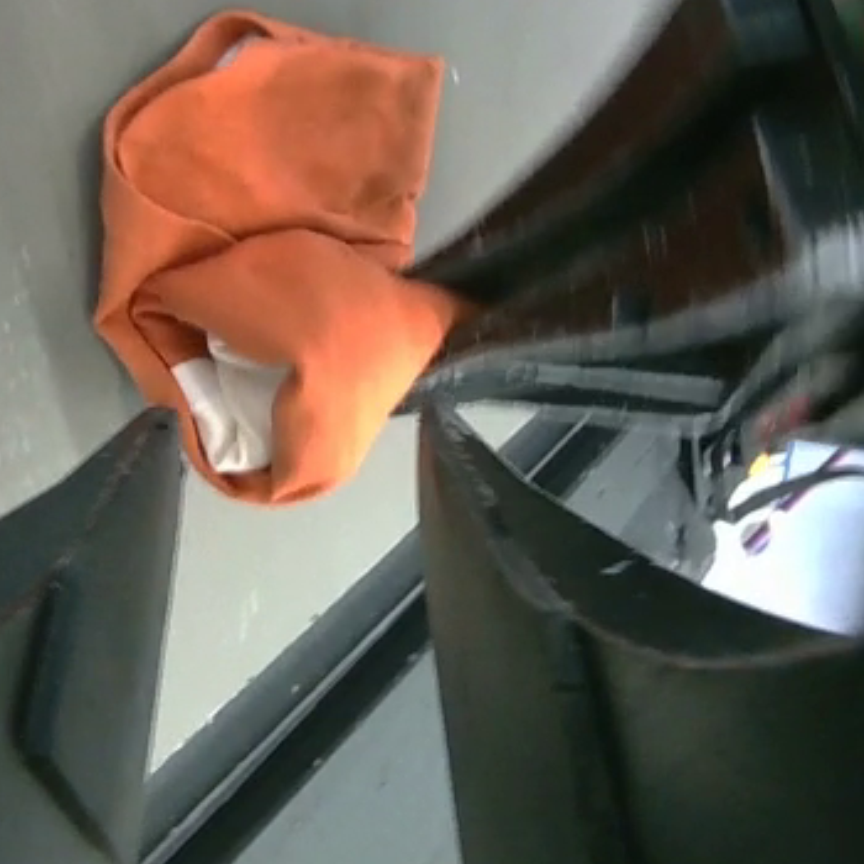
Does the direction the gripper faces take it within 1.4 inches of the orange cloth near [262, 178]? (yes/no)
Yes.
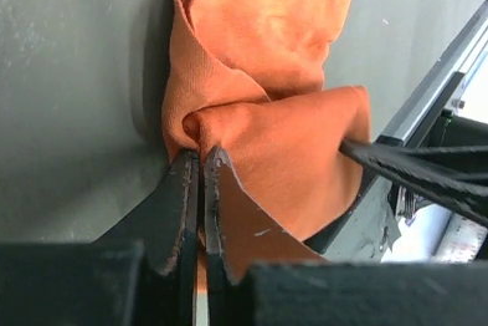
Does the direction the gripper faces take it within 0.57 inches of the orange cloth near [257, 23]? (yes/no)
No.
